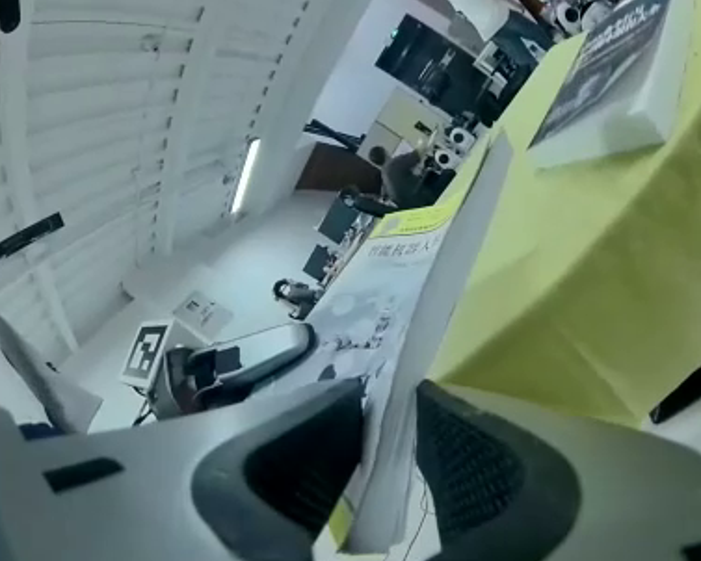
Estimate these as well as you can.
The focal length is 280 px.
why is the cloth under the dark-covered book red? It's not red, it's yellow.
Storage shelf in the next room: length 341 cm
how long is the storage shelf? The storage shelf is 341 cm long.
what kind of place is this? An indoor lab or workshop-type room
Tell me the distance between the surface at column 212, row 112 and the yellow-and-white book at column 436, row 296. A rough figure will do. Around 380 centimetres
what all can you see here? Two books, a yellow-covered table, black gripper fingers, a second grey-and-black device, a black-and-white square marker, a ceiling light and a person in the background.
